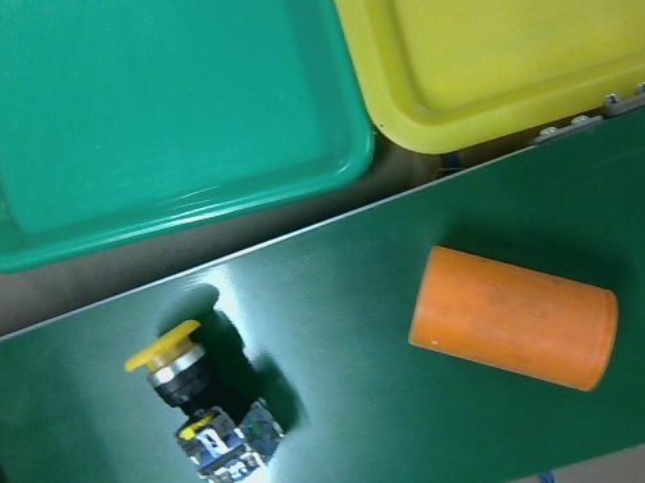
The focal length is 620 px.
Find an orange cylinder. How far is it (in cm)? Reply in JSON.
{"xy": [534, 323], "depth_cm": 24.9}
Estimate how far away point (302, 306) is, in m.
0.299
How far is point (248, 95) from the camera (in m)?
0.350
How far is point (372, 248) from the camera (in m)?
0.292
